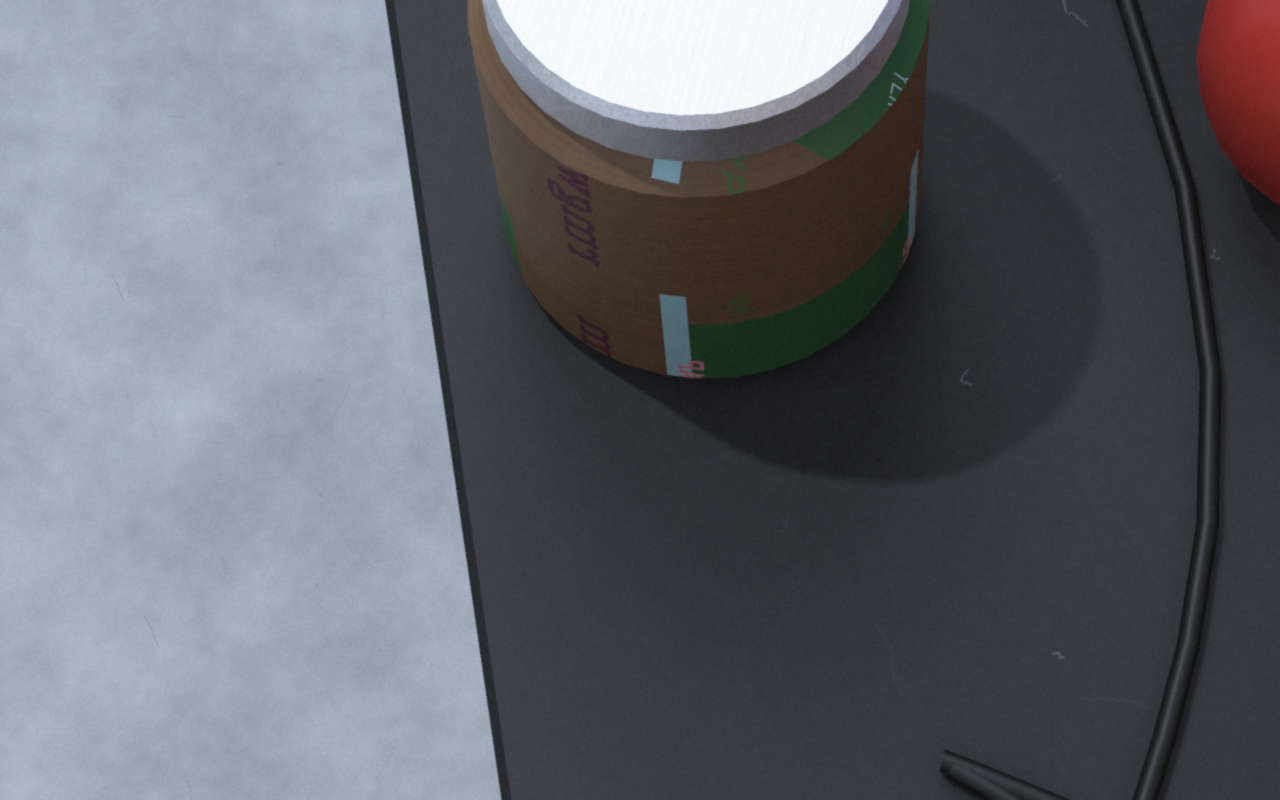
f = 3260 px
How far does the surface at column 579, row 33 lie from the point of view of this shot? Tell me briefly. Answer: About 23.0 in.
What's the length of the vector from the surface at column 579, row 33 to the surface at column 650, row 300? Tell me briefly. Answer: Close to 2.6 in.
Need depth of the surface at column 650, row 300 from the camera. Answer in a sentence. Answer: I'd say 24.8 in.
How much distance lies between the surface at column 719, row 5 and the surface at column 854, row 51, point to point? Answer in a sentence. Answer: I'd say 1.0 in.
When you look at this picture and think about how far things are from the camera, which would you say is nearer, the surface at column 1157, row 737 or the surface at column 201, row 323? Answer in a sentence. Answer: The surface at column 1157, row 737 is closest.
